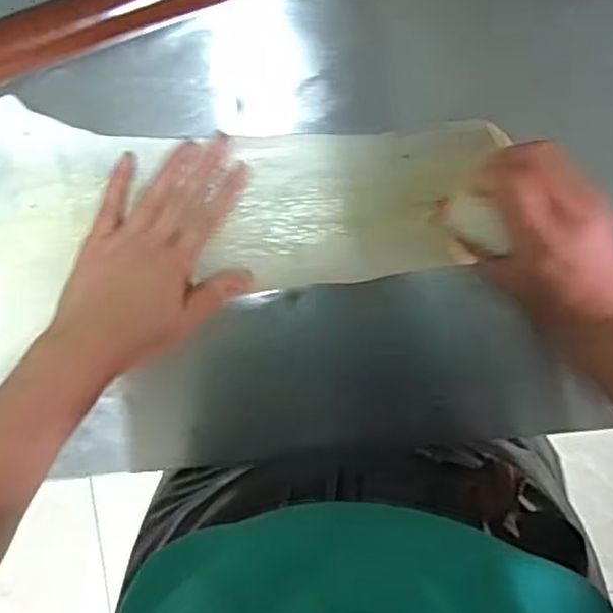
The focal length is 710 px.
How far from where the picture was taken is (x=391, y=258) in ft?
1.667

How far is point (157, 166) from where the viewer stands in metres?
0.484

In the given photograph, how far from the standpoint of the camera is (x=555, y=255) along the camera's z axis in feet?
1.267

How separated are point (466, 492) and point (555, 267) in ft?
0.469

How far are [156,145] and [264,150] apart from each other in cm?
7.6

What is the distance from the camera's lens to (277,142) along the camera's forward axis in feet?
1.587

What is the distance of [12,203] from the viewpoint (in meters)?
0.495

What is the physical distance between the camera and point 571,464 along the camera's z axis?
3.660 ft

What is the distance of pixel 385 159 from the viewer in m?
0.486

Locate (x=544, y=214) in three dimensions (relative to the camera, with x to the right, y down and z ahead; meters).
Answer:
(0.127, -0.052, 0.379)

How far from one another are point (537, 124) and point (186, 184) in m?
0.381

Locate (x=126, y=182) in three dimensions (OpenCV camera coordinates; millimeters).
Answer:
(-127, -89, 486)

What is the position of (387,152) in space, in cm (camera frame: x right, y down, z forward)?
(5.6, -11.0, 48.4)

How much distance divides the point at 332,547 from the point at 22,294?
0.310 m

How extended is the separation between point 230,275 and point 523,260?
0.647 ft

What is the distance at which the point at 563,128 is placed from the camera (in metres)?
0.659

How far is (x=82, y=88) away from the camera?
0.479 metres
